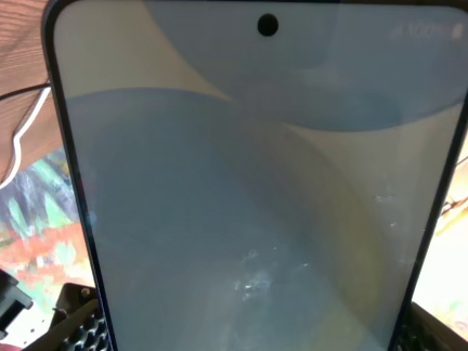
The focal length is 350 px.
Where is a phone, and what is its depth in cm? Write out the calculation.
Position in the image: (264, 117)
Edge pixels: (77, 195), (444, 195)
Size in pixels = 444 - 77 = 367 px
Physical size ≈ 7.8 cm
Depth = focal length × physical size / size in pixels = 350 × 7.8 / 367 = 7.4 cm
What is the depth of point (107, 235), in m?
0.079
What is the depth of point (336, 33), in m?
0.061
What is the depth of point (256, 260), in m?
0.082
